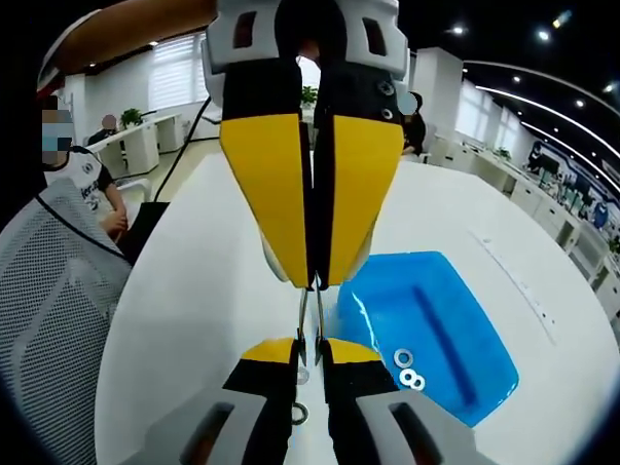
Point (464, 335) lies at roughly 15 cm from the camera.
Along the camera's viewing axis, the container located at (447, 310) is 18 cm out.
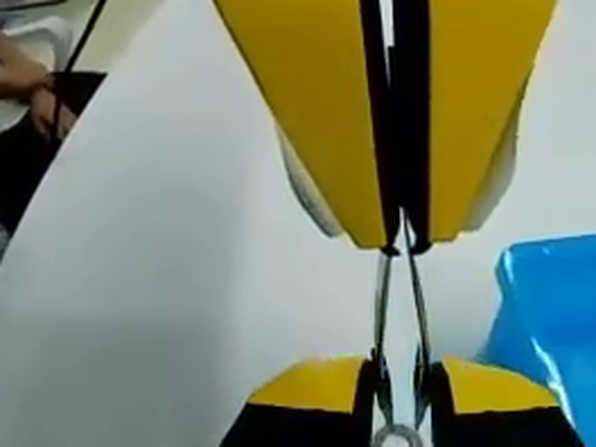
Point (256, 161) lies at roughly 28 cm from the camera.
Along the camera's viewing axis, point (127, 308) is 21 cm out.
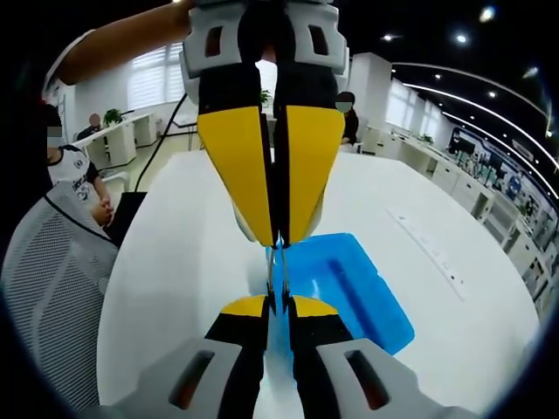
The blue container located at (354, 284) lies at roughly 22 cm from the camera.
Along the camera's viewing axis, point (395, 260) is 27 cm out.
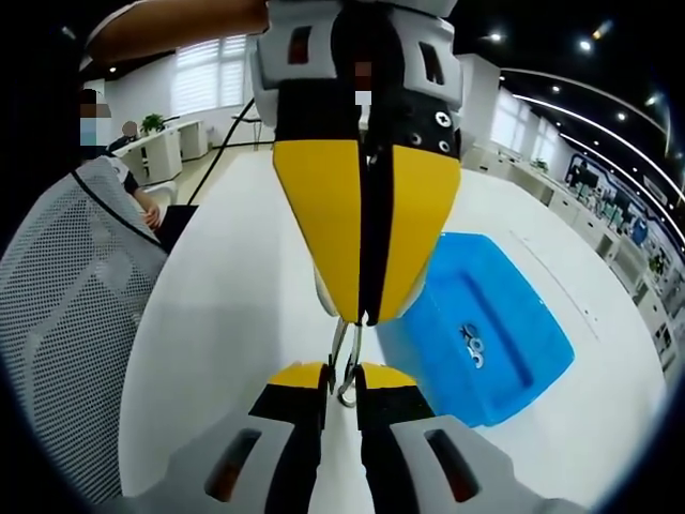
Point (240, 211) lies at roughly 30 cm from the camera.
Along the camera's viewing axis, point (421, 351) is 15 cm out.
